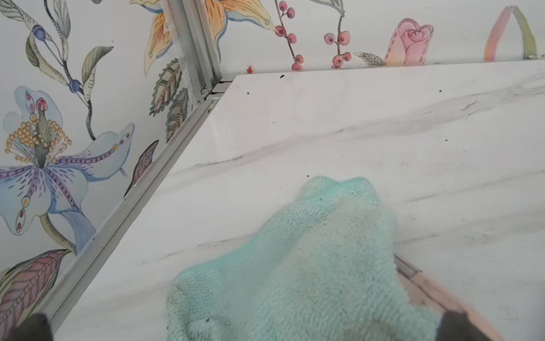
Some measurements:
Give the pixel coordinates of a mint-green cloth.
x=295, y=319
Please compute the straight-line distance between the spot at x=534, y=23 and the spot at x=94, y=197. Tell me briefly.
roughly 49.6 cm
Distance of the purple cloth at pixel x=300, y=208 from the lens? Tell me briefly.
I can't find the purple cloth in this picture.
